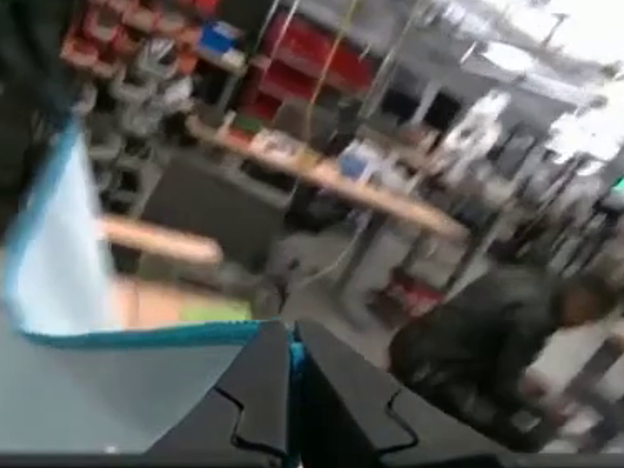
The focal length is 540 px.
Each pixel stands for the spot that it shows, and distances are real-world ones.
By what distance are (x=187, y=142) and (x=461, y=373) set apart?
1.524 meters

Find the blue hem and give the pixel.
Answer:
(200, 338)

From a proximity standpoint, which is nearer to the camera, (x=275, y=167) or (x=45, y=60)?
(x=45, y=60)

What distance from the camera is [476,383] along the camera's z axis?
7.248ft

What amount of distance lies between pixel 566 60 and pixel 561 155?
0.835m

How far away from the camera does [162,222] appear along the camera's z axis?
7.146ft

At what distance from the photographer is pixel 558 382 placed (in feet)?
8.857

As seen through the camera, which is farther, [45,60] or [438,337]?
[438,337]

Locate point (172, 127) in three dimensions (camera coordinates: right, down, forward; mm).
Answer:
(-639, -484, 2397)

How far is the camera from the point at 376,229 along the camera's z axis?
350.6cm

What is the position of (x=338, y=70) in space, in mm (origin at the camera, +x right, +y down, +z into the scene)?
(214, -1440, 4884)

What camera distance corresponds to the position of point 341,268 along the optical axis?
3.626 metres

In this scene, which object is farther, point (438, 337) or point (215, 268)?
point (438, 337)

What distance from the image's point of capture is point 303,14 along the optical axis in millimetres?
4711

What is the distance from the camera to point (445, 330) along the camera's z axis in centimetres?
224.1

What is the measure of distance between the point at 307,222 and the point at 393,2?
254.3 centimetres

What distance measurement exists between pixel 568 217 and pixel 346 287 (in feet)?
6.469

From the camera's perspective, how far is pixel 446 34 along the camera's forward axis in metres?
4.924
